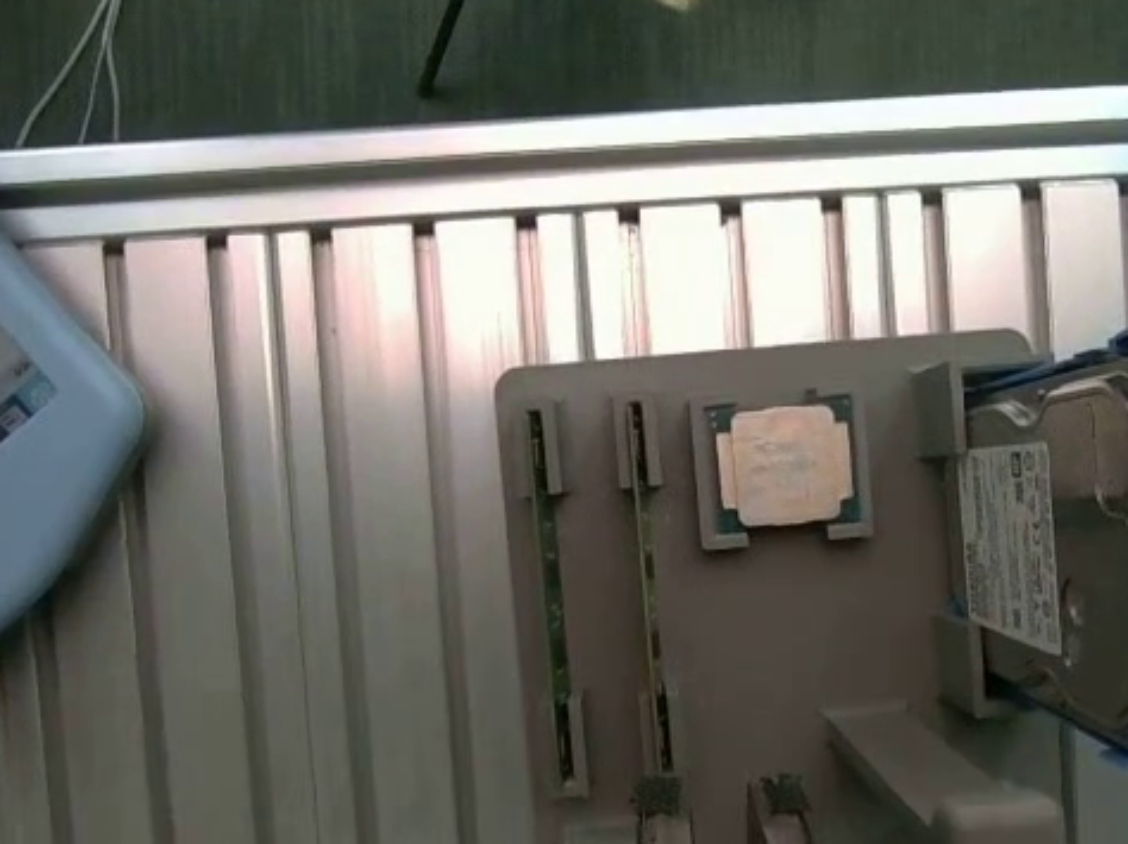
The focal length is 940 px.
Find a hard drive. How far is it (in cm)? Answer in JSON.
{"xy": [1095, 512], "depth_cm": 24.1}
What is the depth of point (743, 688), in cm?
36.2
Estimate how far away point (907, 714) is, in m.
0.36
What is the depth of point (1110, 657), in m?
0.24
